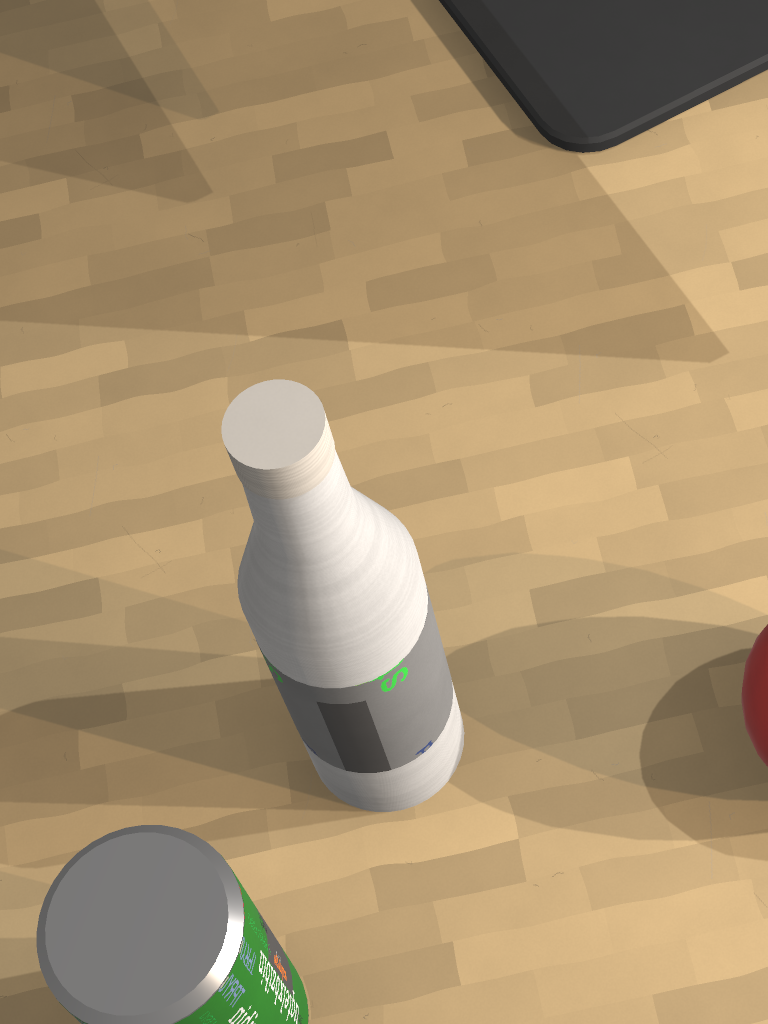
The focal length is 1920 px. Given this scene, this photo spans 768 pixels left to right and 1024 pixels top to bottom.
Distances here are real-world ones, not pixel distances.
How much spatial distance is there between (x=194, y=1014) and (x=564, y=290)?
14.95 inches

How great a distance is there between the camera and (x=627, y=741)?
727 millimetres

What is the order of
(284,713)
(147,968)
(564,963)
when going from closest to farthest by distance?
(147,968) < (564,963) < (284,713)

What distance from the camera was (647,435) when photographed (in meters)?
0.792

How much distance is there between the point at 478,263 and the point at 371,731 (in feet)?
0.877

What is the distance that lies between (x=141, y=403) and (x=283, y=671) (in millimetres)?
239

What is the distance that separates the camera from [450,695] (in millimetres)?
696

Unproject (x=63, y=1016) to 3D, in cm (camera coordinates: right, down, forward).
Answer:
(-11.8, 18.6, 70.6)

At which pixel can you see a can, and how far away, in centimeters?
(162, 937), 58.7 centimeters

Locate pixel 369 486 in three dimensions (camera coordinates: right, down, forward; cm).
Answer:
(-0.6, -1.1, 79.9)

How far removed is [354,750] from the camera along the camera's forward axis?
67.4cm

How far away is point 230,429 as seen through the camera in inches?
21.41

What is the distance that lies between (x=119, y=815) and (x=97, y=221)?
0.965 feet

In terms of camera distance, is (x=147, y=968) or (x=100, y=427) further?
(x=100, y=427)

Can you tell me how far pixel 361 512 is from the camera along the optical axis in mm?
590

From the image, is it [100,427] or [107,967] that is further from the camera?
[100,427]

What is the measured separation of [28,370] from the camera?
0.853m

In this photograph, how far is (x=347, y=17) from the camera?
36.64 inches
